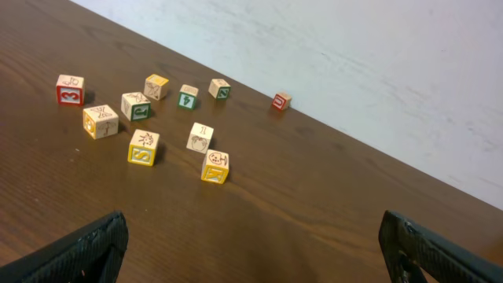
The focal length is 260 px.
Query: hmm, the yellow cube located at (215, 164)... left of my hand or right?
(A) left
(B) right
Result: (A)
Query: How far forward until the jaws are level with the bird block located at (100, 116)?
(A) 32.6 cm
(B) 68.4 cm
(C) 47.2 cm
(D) 22.5 cm
Result: (D)
Query: Determine the axial distance between the fingertips and the yellow cube located at (215, 164).
(A) 9.5 cm
(B) 31.0 cm
(C) 20.9 cm
(D) 14.1 cm
Result: (C)
Query: Looking at the gripper, is the bird block located at (100, 116) off to its left or its right?
(A) right
(B) left
Result: (B)
